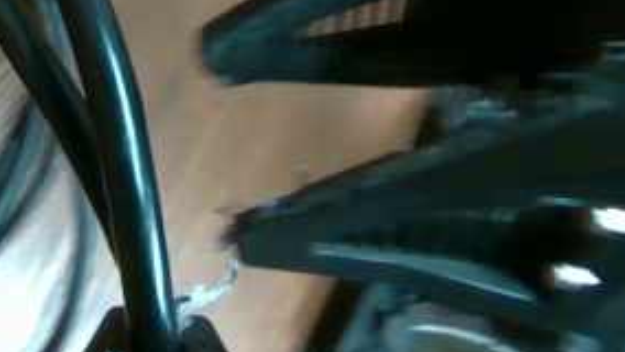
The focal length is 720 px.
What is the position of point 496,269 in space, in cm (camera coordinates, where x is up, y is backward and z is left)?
(-1.7, -14.9, -3.4)

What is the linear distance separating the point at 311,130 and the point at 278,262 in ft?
1.050

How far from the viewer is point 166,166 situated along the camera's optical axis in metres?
0.362

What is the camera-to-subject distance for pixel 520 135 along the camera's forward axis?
0.406 feet

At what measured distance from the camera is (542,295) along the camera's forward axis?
15.0 cm

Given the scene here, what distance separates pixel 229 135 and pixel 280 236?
26.9 centimetres

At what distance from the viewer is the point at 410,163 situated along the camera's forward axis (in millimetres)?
128

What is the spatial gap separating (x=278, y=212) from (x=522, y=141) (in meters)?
0.043

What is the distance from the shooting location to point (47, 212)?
0.308m

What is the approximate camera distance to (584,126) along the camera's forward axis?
0.122 meters

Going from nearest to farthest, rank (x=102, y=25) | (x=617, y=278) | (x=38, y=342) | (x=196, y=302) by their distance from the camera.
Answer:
(x=102, y=25)
(x=617, y=278)
(x=38, y=342)
(x=196, y=302)

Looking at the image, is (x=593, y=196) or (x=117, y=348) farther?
(x=593, y=196)

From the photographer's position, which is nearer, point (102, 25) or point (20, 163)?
point (102, 25)

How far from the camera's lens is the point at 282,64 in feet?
0.551

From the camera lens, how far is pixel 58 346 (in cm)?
32.3

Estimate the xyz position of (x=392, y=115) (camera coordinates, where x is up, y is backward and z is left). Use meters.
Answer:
(0.044, -0.530, -0.054)

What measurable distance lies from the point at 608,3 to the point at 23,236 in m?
0.246

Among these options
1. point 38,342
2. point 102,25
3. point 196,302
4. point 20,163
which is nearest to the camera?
point 102,25

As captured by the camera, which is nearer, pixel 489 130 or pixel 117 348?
pixel 117 348

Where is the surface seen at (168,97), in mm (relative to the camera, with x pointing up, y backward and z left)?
(39, -358, 74)

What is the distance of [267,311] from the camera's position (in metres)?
0.441

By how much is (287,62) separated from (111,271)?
210 millimetres

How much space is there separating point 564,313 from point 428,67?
2.58 inches
